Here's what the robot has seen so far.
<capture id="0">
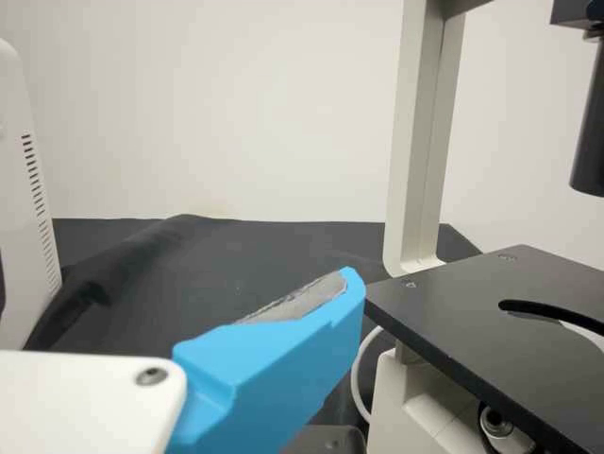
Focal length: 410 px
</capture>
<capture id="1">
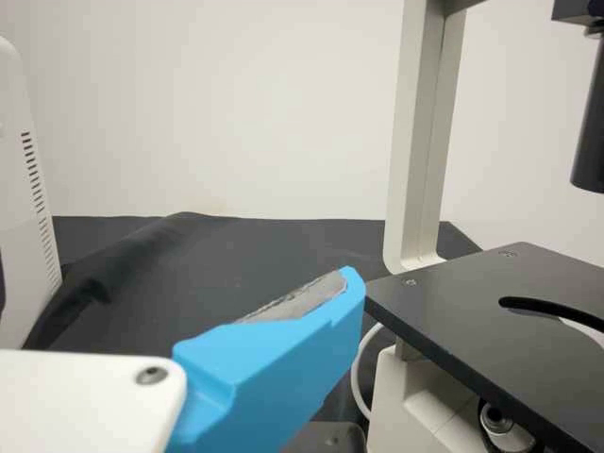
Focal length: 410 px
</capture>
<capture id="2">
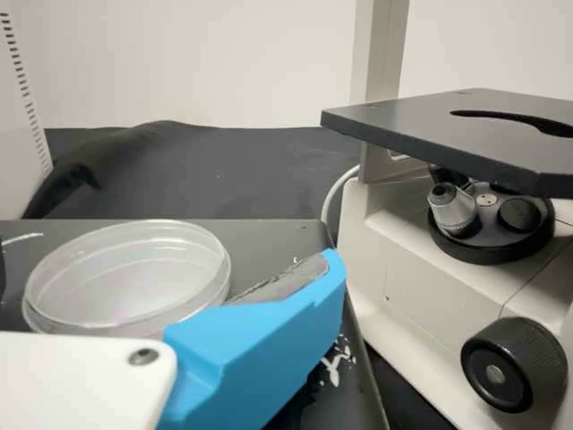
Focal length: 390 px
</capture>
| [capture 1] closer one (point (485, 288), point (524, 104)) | point (485, 288) |
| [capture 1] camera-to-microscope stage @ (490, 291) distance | 30.2 cm |
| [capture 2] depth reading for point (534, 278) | 25.6 cm |
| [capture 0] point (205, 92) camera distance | 88.3 cm |
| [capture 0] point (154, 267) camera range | 74.9 cm |
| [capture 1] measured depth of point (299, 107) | 87.3 cm |
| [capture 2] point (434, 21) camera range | 80.1 cm |
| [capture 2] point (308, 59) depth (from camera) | 88.7 cm |
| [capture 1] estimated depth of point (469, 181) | 87.9 cm |
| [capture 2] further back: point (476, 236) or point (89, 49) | point (89, 49) |
